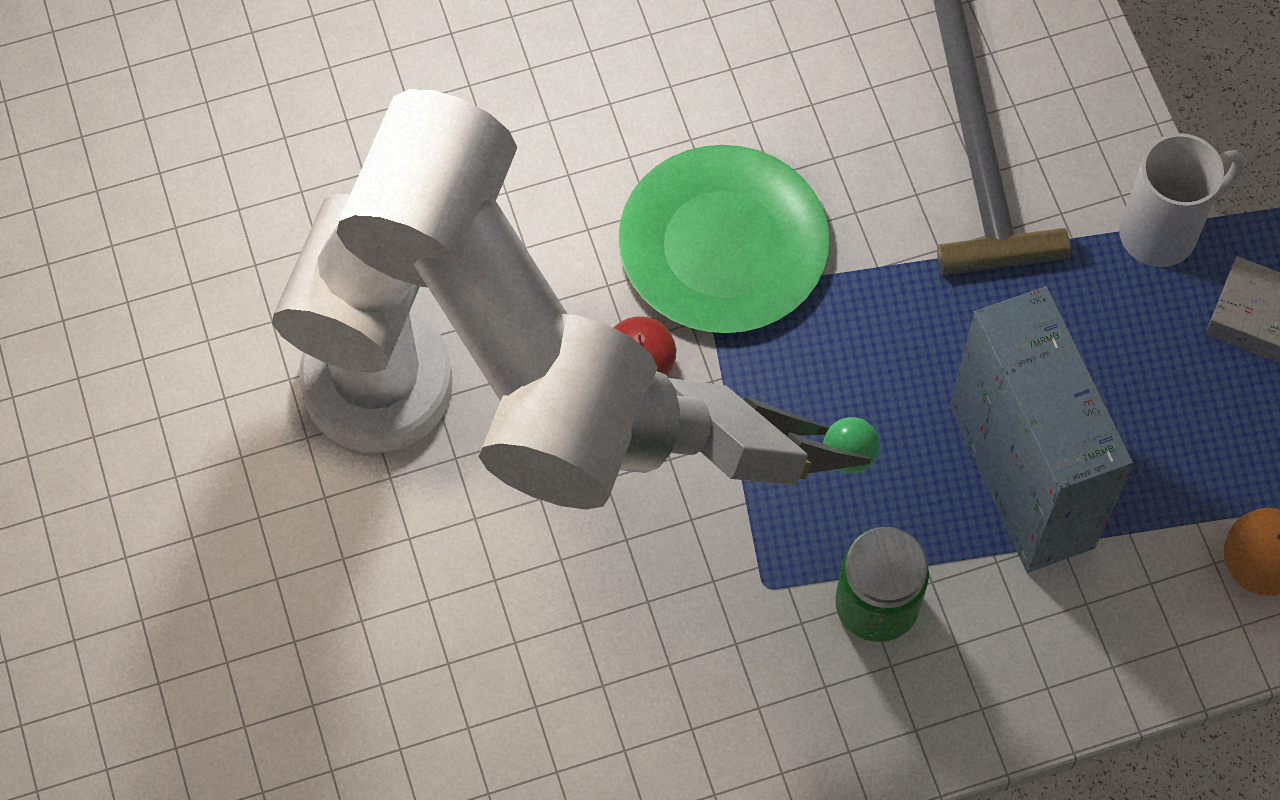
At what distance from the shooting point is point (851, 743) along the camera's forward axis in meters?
2.090

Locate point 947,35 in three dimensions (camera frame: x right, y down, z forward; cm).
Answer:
(27.2, -32.2, 232.2)

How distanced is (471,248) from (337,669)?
46.5 cm

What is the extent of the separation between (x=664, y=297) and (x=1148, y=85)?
0.481 m

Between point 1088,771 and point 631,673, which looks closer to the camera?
point 631,673

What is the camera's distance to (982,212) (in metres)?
2.257

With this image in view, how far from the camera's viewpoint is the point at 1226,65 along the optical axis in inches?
119.52

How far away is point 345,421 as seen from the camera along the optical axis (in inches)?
85.16

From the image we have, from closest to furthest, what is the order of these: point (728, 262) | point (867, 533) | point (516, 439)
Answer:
point (516, 439) → point (867, 533) → point (728, 262)

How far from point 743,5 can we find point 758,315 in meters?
0.315

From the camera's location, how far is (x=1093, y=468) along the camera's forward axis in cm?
198.1

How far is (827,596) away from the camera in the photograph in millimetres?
2139

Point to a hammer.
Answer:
(985, 169)

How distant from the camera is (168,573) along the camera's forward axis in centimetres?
214.8

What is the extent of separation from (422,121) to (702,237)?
501 millimetres

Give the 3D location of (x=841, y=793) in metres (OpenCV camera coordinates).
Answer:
(0.159, 0.310, 2.074)

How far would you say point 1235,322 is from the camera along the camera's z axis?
2.201 m

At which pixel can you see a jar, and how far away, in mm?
[882,584], 2041 mm

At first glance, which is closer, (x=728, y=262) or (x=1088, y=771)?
(x=728, y=262)
